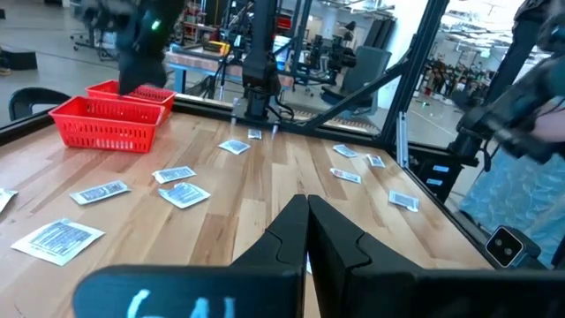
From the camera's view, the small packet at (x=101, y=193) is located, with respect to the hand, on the left.
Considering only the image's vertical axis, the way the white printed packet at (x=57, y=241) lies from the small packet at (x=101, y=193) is down.
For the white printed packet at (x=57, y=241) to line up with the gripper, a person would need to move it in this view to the right.
